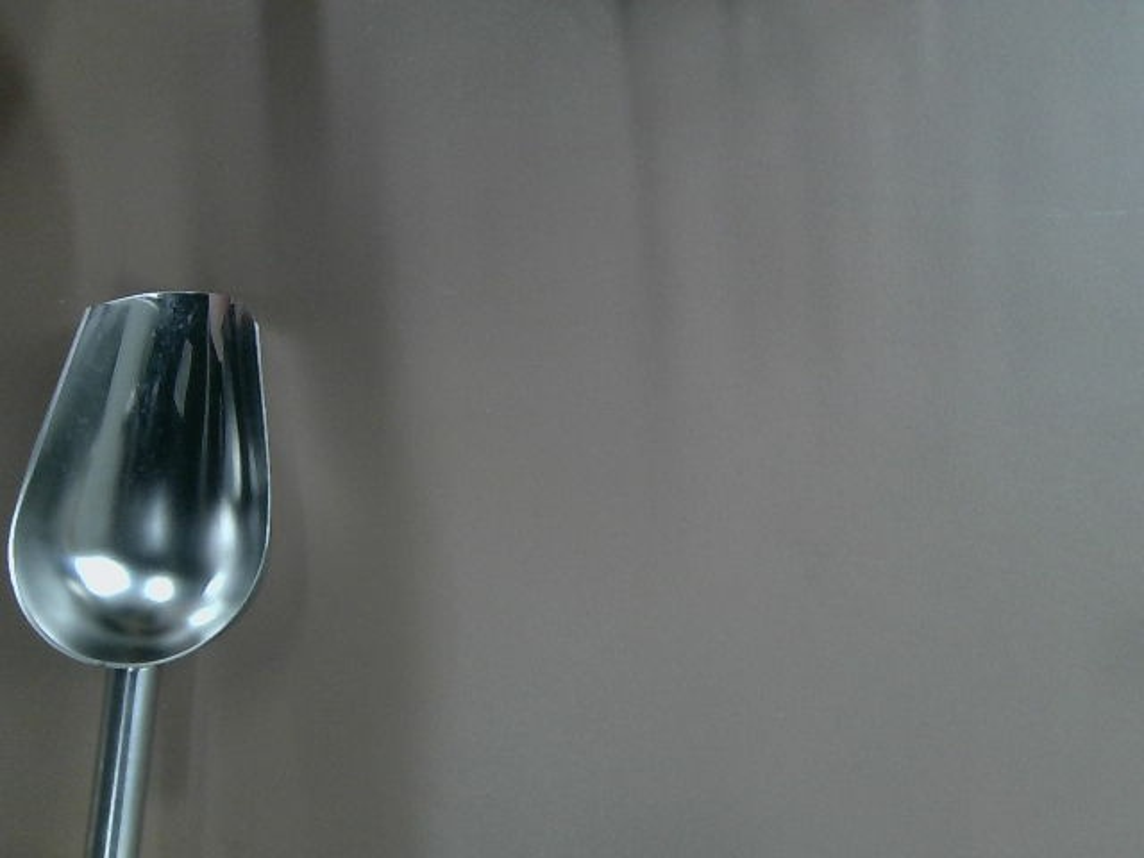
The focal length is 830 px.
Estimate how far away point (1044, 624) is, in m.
0.35
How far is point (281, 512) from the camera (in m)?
0.35
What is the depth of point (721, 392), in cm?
34.7
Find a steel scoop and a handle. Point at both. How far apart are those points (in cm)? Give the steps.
Steel scoop: at (140, 526), depth ≈ 30.7 cm
Handle: at (129, 698), depth ≈ 30.5 cm
Gap in the image plane ≈ 6.3 cm
Depth gap = 30.7 - 30.5 = 0.2 cm
Total distance = sqrt(gap in the image plane^2 + depth gap^2) = sqrt(6.3^2 + 0.2^2) = 6.3 cm
